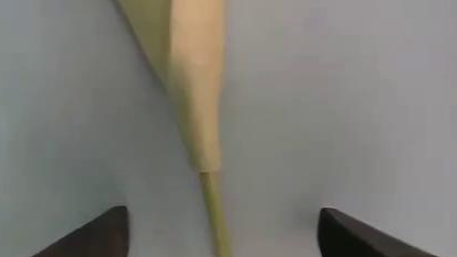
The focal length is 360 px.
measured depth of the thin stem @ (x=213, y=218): 112 mm
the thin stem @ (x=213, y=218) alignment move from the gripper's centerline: Left: 4 mm; up: 1 mm
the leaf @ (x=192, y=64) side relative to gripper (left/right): Left
